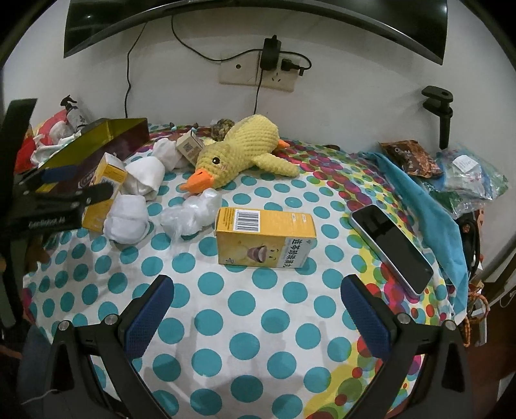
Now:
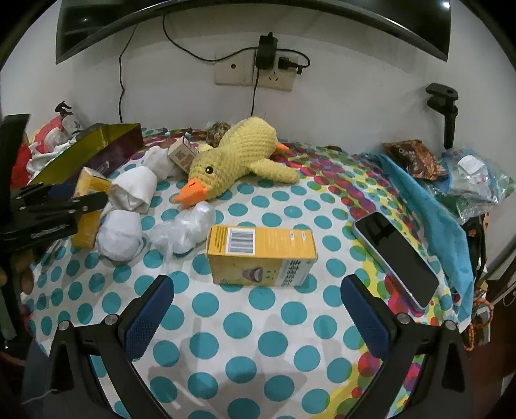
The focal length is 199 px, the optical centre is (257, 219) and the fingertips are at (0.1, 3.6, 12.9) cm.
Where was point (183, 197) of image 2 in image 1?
[190, 185]
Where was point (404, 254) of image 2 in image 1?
[399, 244]
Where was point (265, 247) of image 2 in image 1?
[269, 226]
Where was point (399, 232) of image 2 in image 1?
[394, 225]
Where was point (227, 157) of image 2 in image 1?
[232, 150]
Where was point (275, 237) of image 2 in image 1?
[278, 219]
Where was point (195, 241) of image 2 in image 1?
[202, 225]
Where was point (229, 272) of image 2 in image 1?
[234, 251]
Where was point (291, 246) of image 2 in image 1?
[293, 226]
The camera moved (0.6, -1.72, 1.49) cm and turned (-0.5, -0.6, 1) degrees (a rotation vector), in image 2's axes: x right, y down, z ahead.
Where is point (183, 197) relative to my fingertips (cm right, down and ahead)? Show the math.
Same point in image 1: (190, 185)
Lens distortion: small
With the camera's turn undone = (190, 185) rotated by (0.5, 0.6, -1) degrees = (192, 184)
Disparity in y = 184 - 197 = -13 px
Pixels from centre = 184 - 219 = -35 px
Depth = (focal length · move down - pixels from centre · move ahead) / disparity = (199 · (-1.72) - (-35) · 1.49) / (-13) = (-342.28 - (-52.15)) / (-13) = -290.13 / (-13) = 22.3 cm
Right of the camera ≈ -8.8 cm
Down from the camera ≈ -2.6 cm
From the fingertips = (right, down, depth) - fingertips = (-8.8, -2.6, 22.3) - (0.1, 3.6, 12.9) = (-8.9, -6.2, 9.4) cm
Between the fingers? no
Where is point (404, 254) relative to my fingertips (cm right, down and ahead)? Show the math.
Same point in image 1: (399, 244)
Lens distortion: too large to triangulate
Depth ≈ 20.6 cm
Right of the camera ≈ 19.3 cm
Down from the camera ≈ 4.6 cm
From the fingertips = (right, down, depth) - fingertips = (19.3, 4.6, 20.6) - (0.1, 3.6, 12.9) = (19.2, 1.0, 7.7) cm
Between the fingers? no
